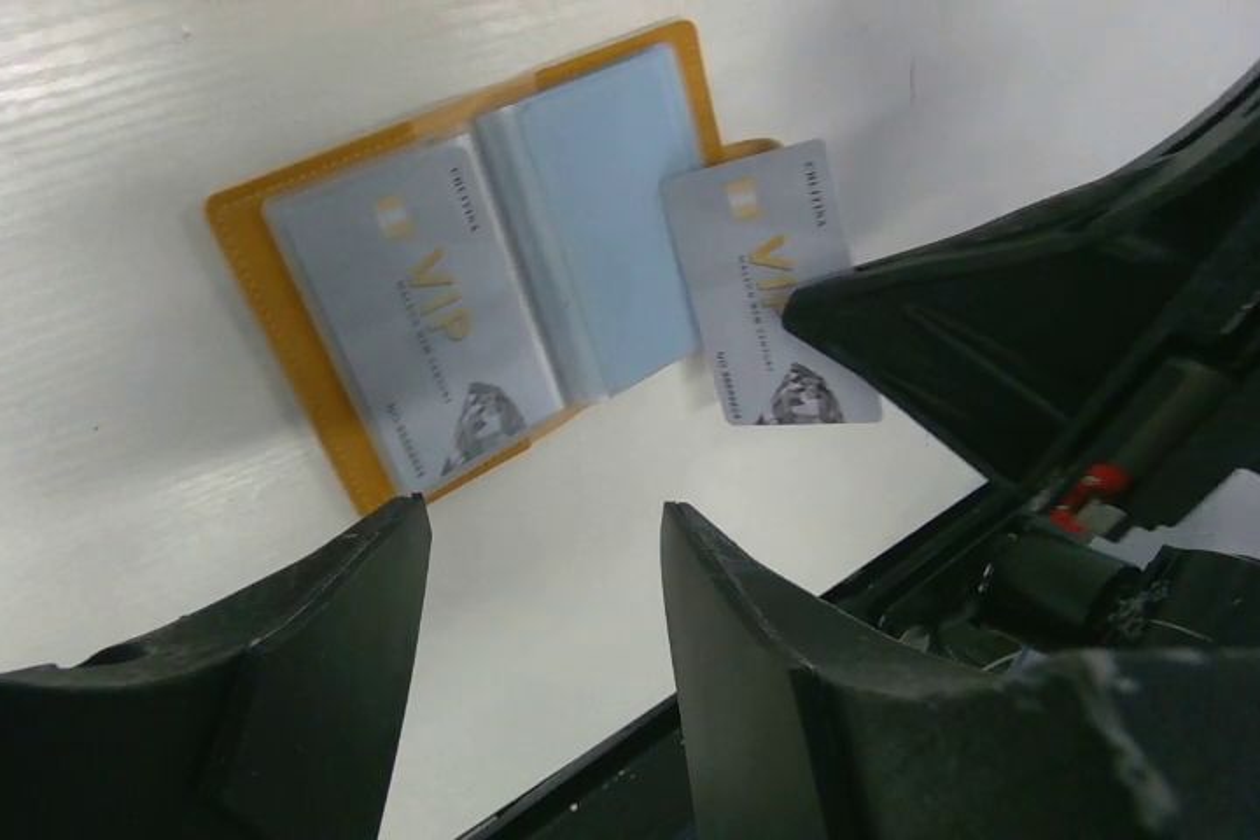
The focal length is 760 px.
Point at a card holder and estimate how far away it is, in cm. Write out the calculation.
Pixel: (454, 263)
Edge pixels: (444, 107), (565, 419)
Size in pixels = sqrt((565 - 444)**2 + (419 - 107)**2) = 335 px
Real size ~ 10.0 cm
Depth = focal length * real size / size in pixels = 760 * 10.0 / 335 = 22.7 cm
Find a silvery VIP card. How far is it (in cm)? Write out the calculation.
Pixel: (753, 209)
Edge pixels: (740, 160), (802, 424)
Size in pixels = sqrt((802 - 740)**2 + (424 - 160)**2) = 271 px
Real size ~ 8.4 cm
Depth = focal length * real size / size in pixels = 760 * 8.4 / 271 = 23.6 cm
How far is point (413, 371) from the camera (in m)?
0.22
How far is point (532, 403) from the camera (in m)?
0.24
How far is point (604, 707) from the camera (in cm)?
30.3
